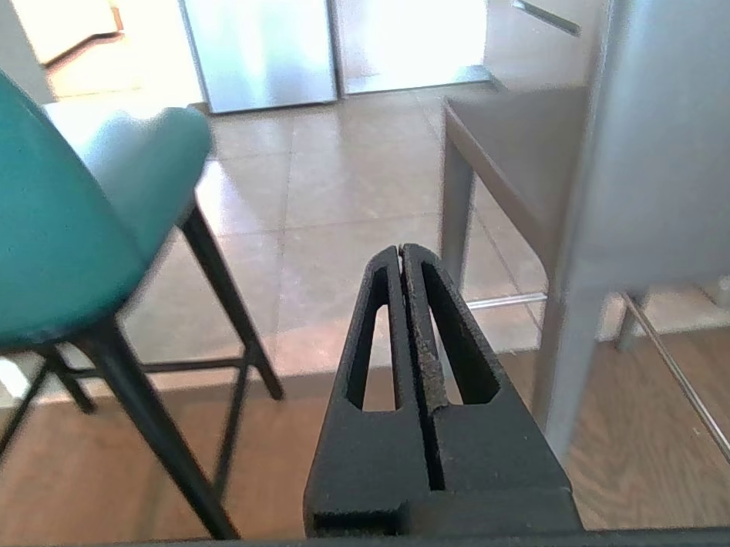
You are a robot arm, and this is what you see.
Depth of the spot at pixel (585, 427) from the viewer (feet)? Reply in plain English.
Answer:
Roughly 3.1 feet from the viewpoint.
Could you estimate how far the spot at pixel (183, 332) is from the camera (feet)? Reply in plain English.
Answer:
About 4.0 feet.
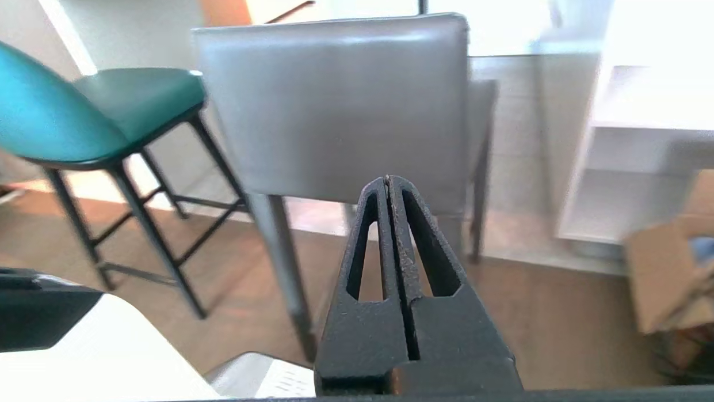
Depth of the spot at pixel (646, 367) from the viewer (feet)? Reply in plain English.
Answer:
Roughly 2.7 feet from the viewpoint.
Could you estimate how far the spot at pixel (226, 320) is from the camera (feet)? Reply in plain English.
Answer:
About 3.6 feet.
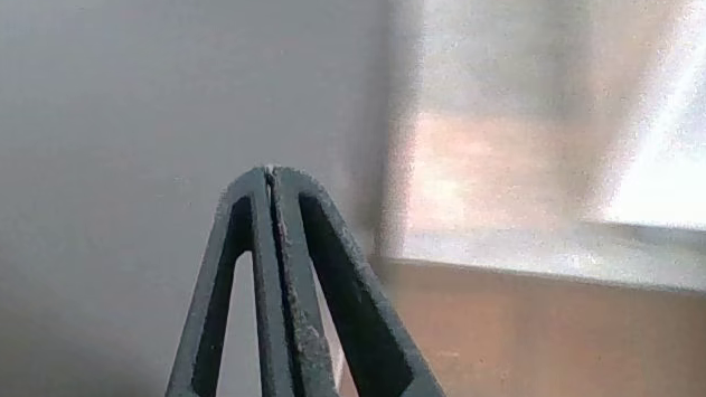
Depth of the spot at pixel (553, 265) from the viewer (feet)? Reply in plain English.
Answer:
Roughly 2.9 feet from the viewpoint.
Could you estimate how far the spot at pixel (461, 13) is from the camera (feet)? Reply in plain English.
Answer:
About 3.7 feet.
